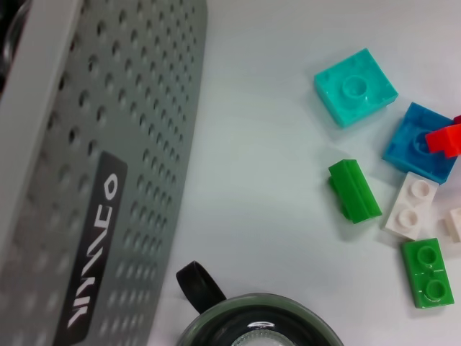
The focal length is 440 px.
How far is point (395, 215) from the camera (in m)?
0.217
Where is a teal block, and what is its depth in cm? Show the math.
Location: (354, 88)
Opposite edges: (340, 62), (369, 114)
Apparent span = sqrt((369 - 340)^2 + (114 - 62)^2) = 60 px
Actual span ≈ 3.3 cm
Distance = focal length * actual span / apparent span = 440 * 3.3 / 60 = 24.2 cm
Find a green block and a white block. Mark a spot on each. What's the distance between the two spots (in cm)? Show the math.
Green block: at (423, 259), depth ≈ 20.9 cm
White block: at (412, 205), depth ≈ 21.6 cm
Difference across the image ≈ 2.5 cm
Depth difference = 21.6 - 20.9 = 0.7 cm
Straight-line distance = sqrt(difference across the image^2 + depth difference^2) = sqrt(2.5^2 + 0.7^2) = 2.6 cm
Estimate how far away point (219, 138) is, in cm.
24.6
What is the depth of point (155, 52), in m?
0.156
